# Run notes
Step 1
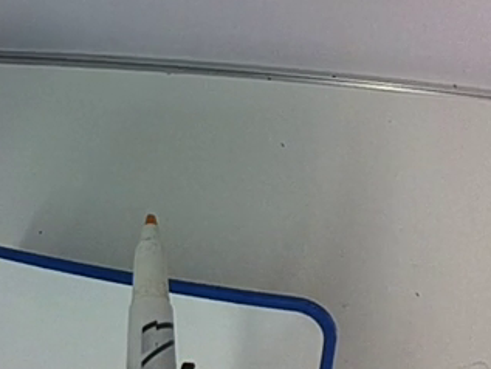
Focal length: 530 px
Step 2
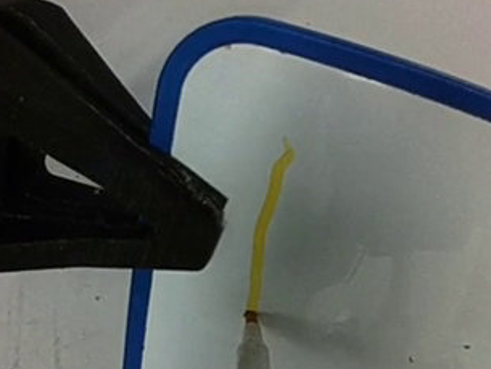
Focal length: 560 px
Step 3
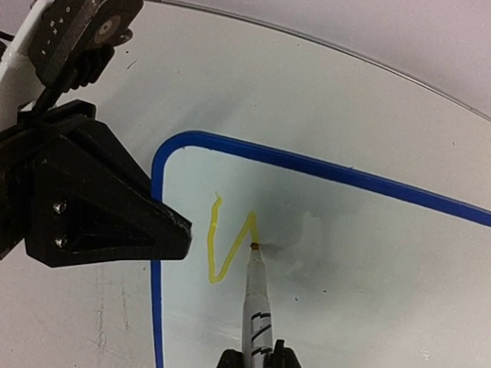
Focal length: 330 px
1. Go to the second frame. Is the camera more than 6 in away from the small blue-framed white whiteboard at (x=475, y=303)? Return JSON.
{"estimate": false}
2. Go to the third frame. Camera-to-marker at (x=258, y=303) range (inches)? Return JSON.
{"estimate_in": 4.4}
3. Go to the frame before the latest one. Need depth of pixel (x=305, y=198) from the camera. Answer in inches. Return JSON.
{"estimate_in": 5.0}
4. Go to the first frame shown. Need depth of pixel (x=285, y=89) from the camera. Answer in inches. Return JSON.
{"estimate_in": 24.5}
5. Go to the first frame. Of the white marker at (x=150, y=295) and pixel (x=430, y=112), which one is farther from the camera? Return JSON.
{"estimate": "pixel (x=430, y=112)"}
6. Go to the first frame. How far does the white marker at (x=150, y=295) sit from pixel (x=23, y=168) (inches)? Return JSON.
{"estimate_in": 20.9}
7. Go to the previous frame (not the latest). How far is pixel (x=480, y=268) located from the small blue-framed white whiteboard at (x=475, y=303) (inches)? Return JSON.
{"estimate_in": 0.4}
